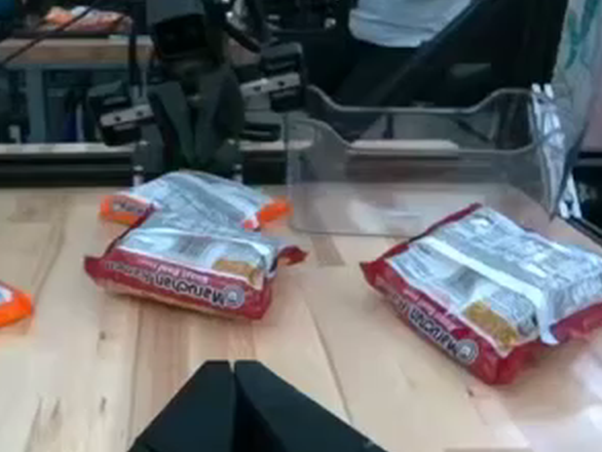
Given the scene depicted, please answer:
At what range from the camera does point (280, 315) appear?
19.77 inches

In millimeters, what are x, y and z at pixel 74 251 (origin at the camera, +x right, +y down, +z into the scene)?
(-205, 23, 581)

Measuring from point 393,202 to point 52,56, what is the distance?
1697mm

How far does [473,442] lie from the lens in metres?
0.385

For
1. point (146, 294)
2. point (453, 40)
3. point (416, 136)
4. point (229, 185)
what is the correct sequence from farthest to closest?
1. point (453, 40)
2. point (416, 136)
3. point (229, 185)
4. point (146, 294)

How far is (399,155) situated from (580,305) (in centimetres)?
26.0

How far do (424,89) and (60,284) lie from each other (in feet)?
1.685

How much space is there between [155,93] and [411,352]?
0.299 metres

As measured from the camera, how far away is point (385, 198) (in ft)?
2.203

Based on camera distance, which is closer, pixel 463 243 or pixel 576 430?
pixel 576 430

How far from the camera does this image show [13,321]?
454 mm

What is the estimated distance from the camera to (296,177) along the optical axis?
2.180 ft

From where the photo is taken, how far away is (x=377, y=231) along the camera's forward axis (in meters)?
0.663

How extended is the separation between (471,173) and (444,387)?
1.022 feet

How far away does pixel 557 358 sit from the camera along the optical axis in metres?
0.480

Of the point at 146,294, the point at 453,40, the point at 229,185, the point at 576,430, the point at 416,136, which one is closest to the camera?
the point at 576,430

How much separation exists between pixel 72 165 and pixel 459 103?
46.5 centimetres

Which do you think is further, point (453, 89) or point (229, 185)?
point (453, 89)

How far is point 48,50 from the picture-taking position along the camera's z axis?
203.6 cm

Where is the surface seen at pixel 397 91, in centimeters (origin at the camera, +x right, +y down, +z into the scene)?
(10.9, -15.9, 84.3)

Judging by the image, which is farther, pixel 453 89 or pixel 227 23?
pixel 453 89

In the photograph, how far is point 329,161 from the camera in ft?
2.189

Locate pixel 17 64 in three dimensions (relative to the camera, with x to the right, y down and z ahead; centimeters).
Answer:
(-90.4, -52.2, 204.0)
